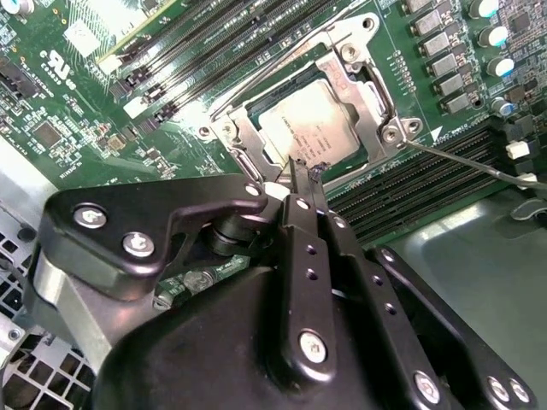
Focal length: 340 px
The surface at 193,354 is how far from the camera? Tell me briefly.
6.0 centimeters or so.
The cpu cover at pixel 362,81 is how far from the camera? Tell me briefly.
16.6 centimeters or so.
The surface at 329,75 is how far from the camera? Tell me briefly.
15.0 centimeters or so.
